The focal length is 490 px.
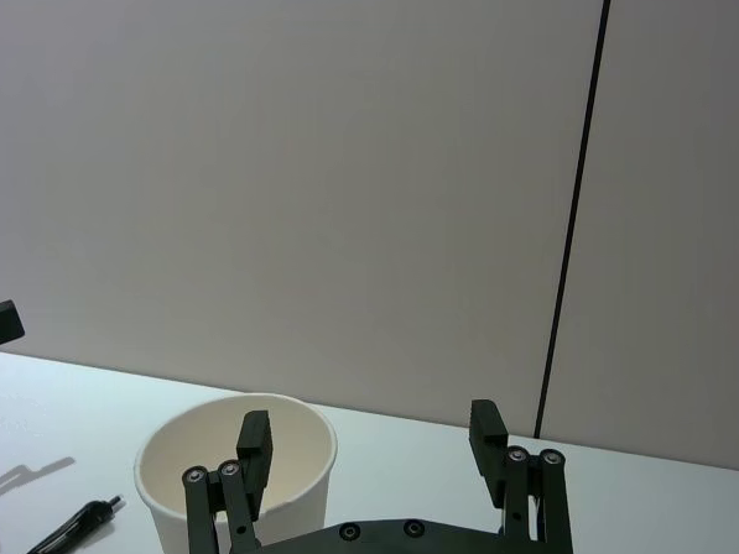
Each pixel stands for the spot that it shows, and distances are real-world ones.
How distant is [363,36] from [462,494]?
33.5 centimetres

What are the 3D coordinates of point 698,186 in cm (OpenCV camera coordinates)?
(21.3, -5.9, 31.6)

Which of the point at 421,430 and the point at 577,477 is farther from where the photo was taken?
the point at 421,430

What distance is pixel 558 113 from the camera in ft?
1.059

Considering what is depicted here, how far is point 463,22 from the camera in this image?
1.046 feet

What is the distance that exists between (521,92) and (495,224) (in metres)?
0.091

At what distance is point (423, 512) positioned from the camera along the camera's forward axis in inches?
13.48

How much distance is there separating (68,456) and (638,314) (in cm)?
44.9

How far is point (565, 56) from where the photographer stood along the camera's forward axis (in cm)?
31.1

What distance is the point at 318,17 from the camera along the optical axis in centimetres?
33.9

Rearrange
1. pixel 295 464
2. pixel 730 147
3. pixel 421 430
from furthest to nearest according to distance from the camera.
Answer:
pixel 421 430 > pixel 730 147 > pixel 295 464

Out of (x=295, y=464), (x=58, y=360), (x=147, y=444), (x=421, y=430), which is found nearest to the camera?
(x=147, y=444)

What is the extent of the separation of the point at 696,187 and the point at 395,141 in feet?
0.658

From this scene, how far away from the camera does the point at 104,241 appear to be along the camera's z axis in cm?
44.9

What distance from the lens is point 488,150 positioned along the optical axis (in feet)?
1.120

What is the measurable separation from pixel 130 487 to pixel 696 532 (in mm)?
399

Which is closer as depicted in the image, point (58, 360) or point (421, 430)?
point (421, 430)

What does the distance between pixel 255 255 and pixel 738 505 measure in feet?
1.346

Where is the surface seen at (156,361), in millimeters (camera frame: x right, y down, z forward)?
(-213, 85, 482)

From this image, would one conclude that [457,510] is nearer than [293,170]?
Yes

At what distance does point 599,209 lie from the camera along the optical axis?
13.25 inches

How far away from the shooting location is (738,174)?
30.8 centimetres

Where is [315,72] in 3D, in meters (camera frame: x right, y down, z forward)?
(-0.040, -0.149, 0.352)
